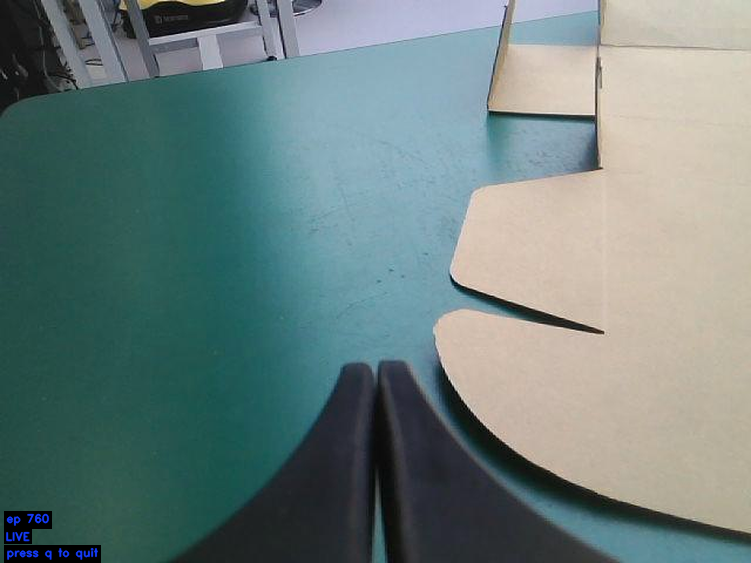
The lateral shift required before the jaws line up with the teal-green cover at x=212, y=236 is 12.3 cm left.
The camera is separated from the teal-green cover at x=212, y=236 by 46.0 cm.
